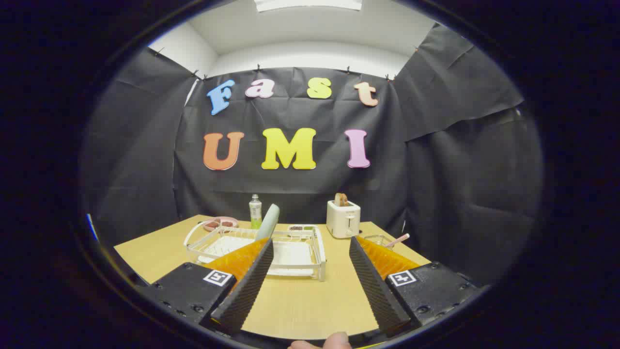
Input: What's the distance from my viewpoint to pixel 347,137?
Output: 102.5 centimeters
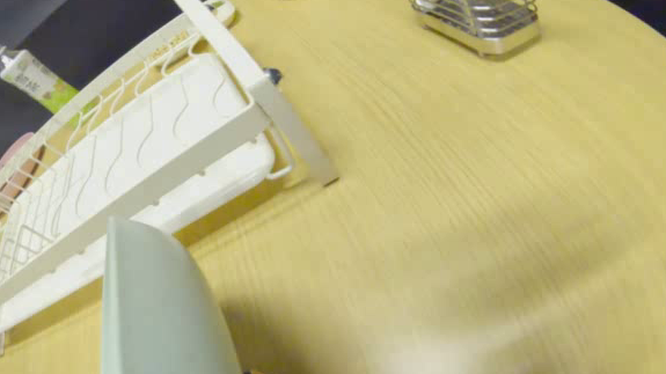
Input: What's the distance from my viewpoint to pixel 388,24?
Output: 35.1 centimeters
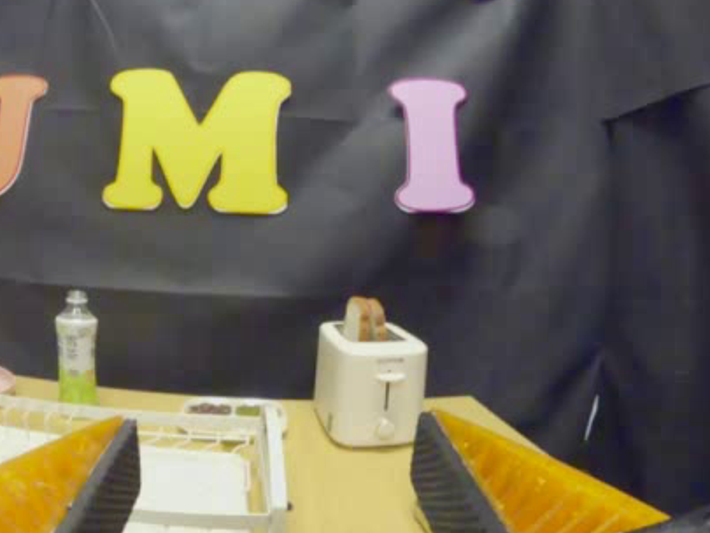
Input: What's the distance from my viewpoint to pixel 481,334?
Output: 113.9 centimeters
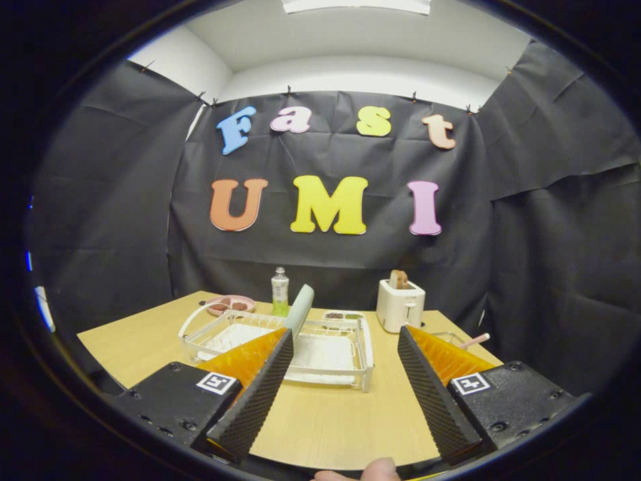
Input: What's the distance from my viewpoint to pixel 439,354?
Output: 8.8 centimeters
